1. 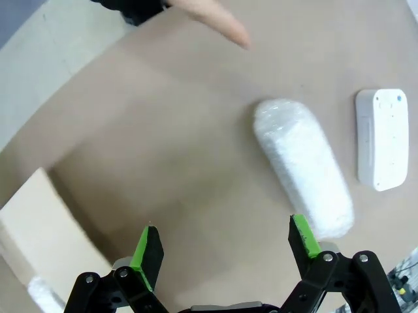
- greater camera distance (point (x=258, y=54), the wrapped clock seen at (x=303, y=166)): Point (x=258, y=54)
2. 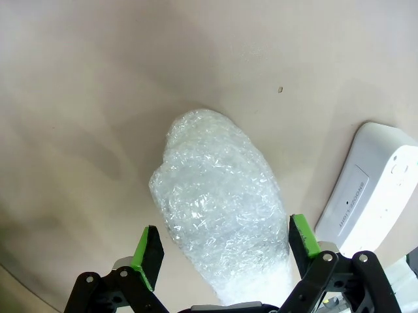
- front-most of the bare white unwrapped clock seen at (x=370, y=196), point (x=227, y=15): Point (x=227, y=15)
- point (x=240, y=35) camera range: 129 millimetres
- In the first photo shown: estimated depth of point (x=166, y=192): 307 millimetres
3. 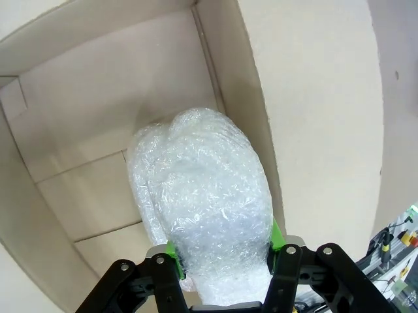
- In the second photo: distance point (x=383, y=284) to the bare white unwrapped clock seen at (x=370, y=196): 103 millimetres
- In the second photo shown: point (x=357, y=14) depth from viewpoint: 123 millimetres
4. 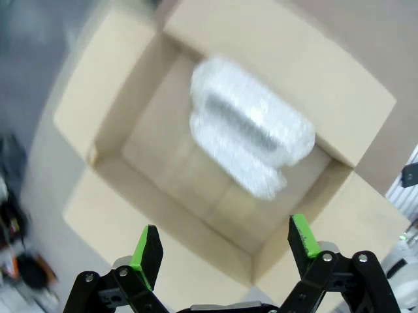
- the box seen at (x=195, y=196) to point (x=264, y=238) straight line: 159 millimetres
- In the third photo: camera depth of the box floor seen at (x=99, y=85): 216 millimetres
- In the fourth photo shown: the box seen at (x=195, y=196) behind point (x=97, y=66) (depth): 111 millimetres
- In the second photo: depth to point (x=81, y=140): 152 millimetres
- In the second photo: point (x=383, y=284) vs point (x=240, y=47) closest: Point (x=383, y=284)
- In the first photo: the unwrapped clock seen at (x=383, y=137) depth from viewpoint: 242 millimetres
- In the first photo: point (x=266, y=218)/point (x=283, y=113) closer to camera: Point (x=283, y=113)
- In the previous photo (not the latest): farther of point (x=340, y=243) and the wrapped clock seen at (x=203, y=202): Point (x=340, y=243)
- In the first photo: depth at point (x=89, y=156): 299 millimetres
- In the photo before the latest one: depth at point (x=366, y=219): 222 millimetres
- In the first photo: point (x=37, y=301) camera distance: 261 millimetres
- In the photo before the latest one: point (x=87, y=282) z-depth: 263 millimetres
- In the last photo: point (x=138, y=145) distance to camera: 461 millimetres
